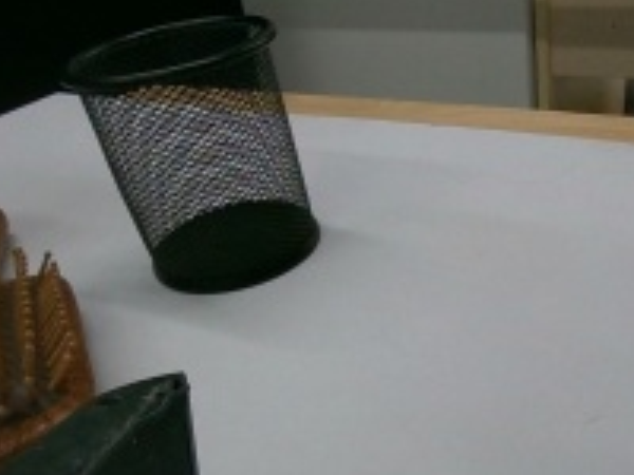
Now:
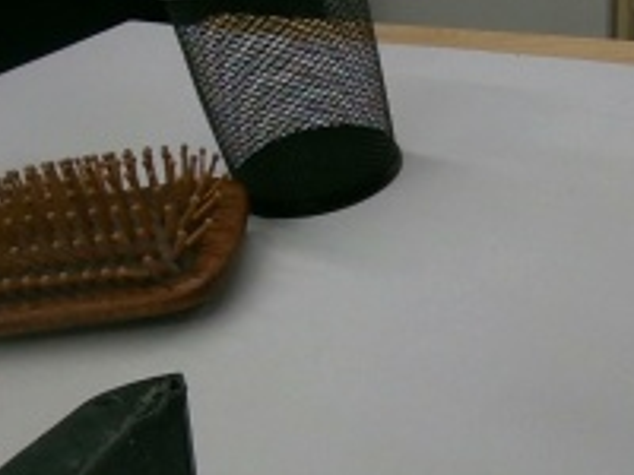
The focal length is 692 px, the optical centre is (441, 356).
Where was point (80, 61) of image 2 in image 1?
[1, 136]
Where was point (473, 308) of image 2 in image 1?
[388, 376]
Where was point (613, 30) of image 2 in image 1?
[534, 97]
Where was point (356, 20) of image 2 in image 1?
[268, 103]
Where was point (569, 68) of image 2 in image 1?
[481, 138]
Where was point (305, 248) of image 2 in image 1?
[224, 321]
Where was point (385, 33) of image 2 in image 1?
[308, 105]
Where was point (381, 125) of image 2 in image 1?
[298, 199]
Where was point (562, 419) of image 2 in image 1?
out of view
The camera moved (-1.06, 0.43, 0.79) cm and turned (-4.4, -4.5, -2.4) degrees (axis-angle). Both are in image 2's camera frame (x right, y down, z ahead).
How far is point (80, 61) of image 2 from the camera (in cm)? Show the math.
Same point in image 1: (1, 136)
Lens distortion: small
Corrected for the turn = (1, 136) rotated by (4.4, 4.5, 2.4) degrees = (73, 70)
Disparity in y = 70 - 61 = 9 px, too small to triangulate
Depth by eye ≈ 54.9 cm
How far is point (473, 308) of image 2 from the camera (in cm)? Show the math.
Same point in image 1: (388, 376)
Lens distortion: small
Corrected for the turn = (388, 376) rotated by (4.4, 4.5, 2.4) degrees = (443, 322)
Disparity in x = 443 - 473 = -30 px
Pixels from centre = 443 - 441 = 2 px
Depth = (focal length · move right - pixels from centre · move ahead) / disparity = (692 · (-1.06) - 2 · 0.79) / (-30) = (-733.52 - 1.58) / (-30) = -735.1 / (-30) = 24.5 cm
